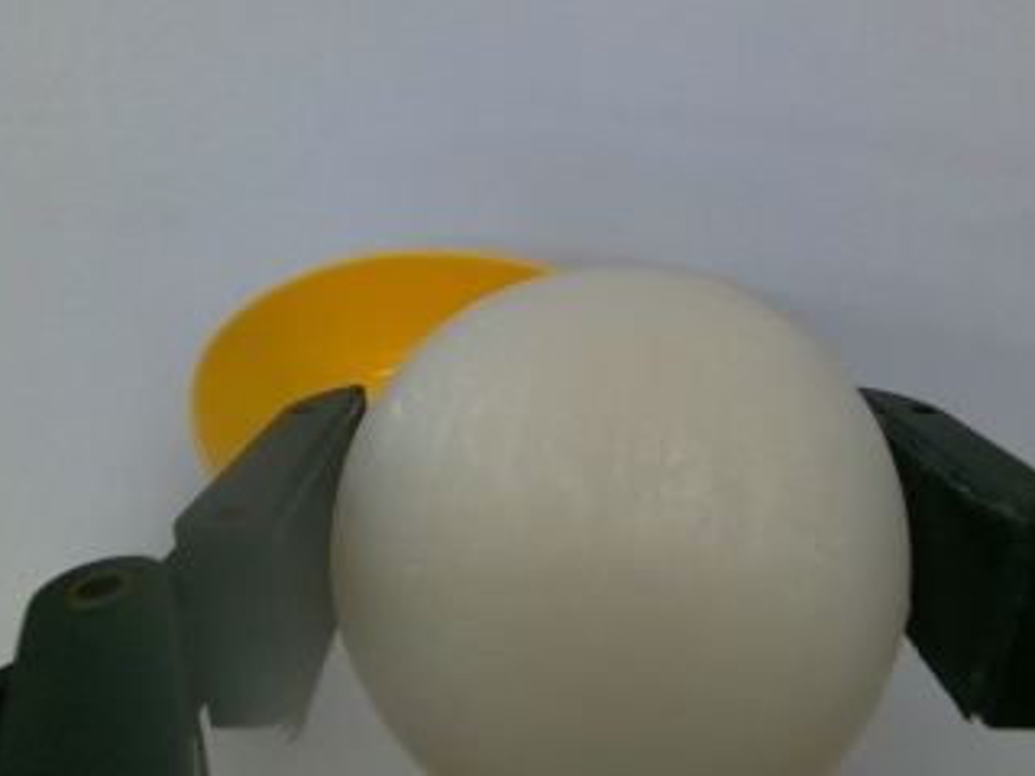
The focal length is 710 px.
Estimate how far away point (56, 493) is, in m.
0.22
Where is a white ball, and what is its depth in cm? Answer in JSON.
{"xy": [622, 541], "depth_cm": 6.8}
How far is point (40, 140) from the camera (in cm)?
28.2
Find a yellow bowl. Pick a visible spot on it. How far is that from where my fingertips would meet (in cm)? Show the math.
Where the fingertips would meet: pixel (597, 428), depth: about 11.2 cm
Yellow bowl: pixel (328, 331), depth: about 16.9 cm
Forward = object depth - fingertip depth = 16.9 - 11.2 = 5.7 cm
Right of the fingertips: about -6.0 cm
Down from the fingertips: about -2.0 cm
Total distance = sqrt(forward^2 + right^2 + down^2) = sqrt(5.7^2 + (-6.0)^2 + (-2.0)^2) = 8.5 cm
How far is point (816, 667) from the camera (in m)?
0.07
